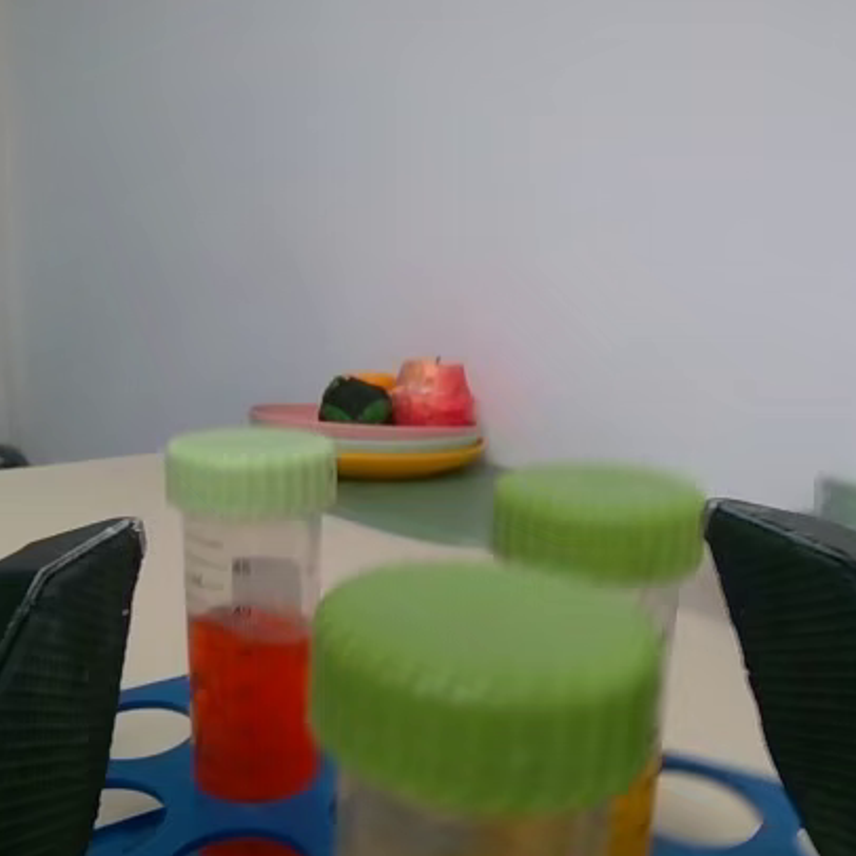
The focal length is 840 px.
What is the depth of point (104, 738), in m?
0.084
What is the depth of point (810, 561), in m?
0.077
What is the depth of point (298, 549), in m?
0.161
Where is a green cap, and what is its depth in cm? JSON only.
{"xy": [481, 688], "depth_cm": 6.5}
